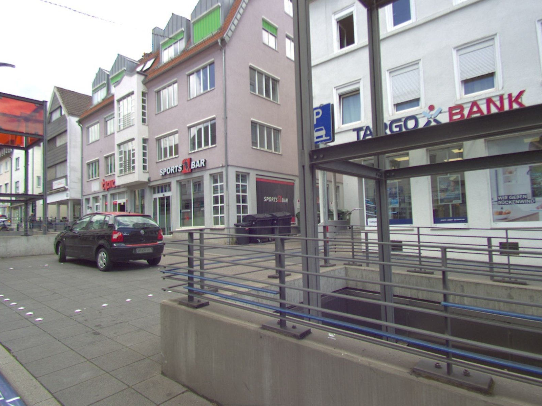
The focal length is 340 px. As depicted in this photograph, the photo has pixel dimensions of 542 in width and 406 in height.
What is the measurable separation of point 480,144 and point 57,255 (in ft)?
41.7

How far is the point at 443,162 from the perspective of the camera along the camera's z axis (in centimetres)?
386

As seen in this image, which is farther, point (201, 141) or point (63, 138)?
point (63, 138)

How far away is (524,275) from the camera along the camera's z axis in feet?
27.5

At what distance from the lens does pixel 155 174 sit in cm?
2086

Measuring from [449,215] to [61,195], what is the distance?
106 ft

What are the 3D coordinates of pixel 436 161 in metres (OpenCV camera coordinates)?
(1.86, -0.45, 3.93)

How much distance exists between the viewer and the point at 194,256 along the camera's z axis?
12.1m

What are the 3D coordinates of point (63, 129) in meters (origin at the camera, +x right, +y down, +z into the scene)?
(-19.71, -6.78, 31.00)

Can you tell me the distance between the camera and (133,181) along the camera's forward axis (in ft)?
69.3

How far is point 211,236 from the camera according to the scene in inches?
687

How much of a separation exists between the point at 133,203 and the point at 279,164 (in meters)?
10.8

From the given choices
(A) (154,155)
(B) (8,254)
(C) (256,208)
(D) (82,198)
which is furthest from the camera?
(D) (82,198)

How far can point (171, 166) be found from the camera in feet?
64.9

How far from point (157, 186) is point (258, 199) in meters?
7.26

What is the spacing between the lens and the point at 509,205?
988cm

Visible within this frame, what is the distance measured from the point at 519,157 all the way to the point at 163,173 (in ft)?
62.2

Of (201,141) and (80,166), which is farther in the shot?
(80,166)

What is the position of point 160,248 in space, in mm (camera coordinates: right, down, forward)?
(-2905, 1155, 8695)

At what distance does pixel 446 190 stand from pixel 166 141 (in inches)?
705

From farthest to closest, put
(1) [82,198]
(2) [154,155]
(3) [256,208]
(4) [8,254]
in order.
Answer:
1. (1) [82,198]
2. (2) [154,155]
3. (3) [256,208]
4. (4) [8,254]

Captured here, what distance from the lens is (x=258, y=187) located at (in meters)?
18.7

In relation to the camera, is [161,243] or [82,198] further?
[82,198]
